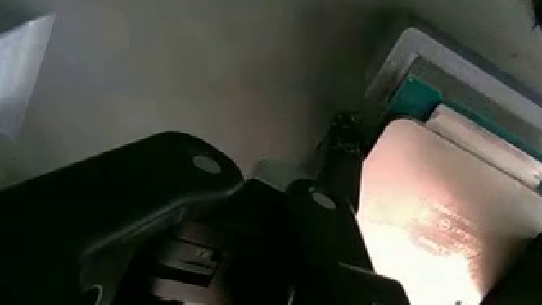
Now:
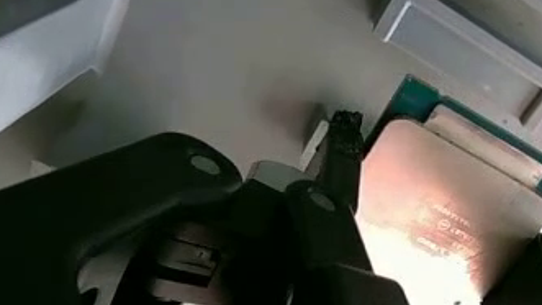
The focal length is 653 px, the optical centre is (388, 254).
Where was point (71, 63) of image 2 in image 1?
out of view
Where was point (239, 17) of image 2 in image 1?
[191, 68]
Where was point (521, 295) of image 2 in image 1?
on the gripper
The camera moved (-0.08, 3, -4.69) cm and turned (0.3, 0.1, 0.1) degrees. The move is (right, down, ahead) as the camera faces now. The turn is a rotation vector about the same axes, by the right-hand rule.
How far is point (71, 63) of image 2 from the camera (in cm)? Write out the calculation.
In image 1: out of view, so can't triangulate
Estimated depth: about 18.2 cm
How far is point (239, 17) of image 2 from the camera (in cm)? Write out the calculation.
In image 1: (191, 68)
Lens distortion: small
Without the rotation = (191, 68) rotated by (-0.3, -0.1, -0.1) degrees = (190, 72)
Shift in y = 72 - 17 = 55 px
Pixels from centre = 72 - 254 = -182 px
Depth = (focal length * move down - pixels from centre * move ahead) / shift = (653 * 3 - (-182) * (-4.69)) / 55 = (1959 - 853.58) / 55 = 1105.42 / 55 = 20.1 cm
